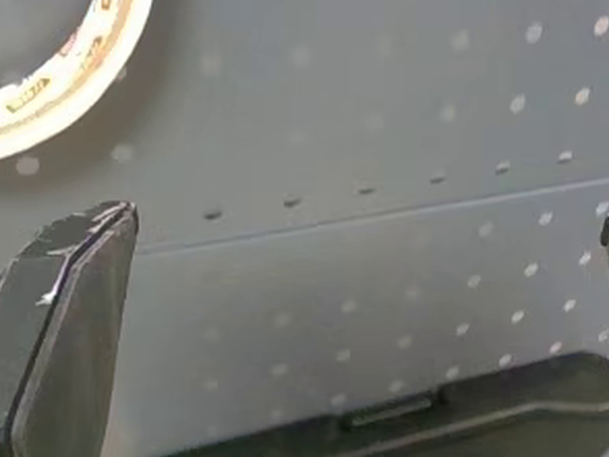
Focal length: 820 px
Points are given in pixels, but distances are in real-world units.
Distance, point [500, 298] to point [494, 294]? No need to be exact.
4 mm

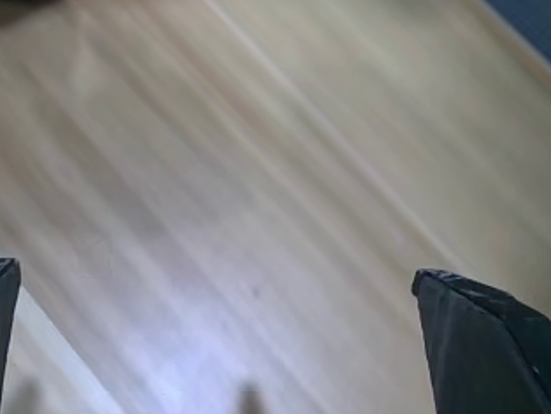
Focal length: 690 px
Distance, point [11, 204] to point [72, 88]?
A. 14 mm
B. 57 mm
C. 28 mm
B

